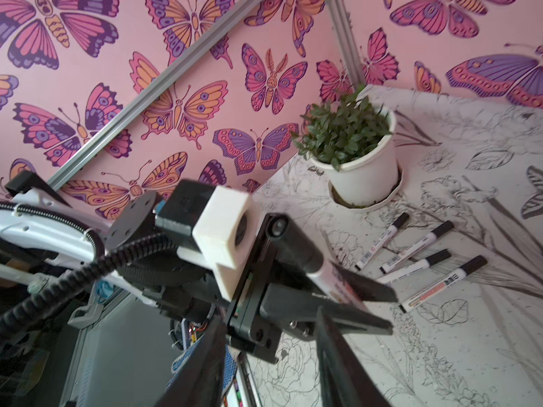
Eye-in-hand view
Which direction, right or left, would the black pen cap located at column 436, row 257 travel in this view if relocated farther from the gripper on the same side?
Options: left | right
Answer:
right
Suppose a fan blew on the plant pot located at column 364, row 181 from the side that faces the centre of the picture. Which way would it get pushed, right or left?
Options: right | left
Answer:
right
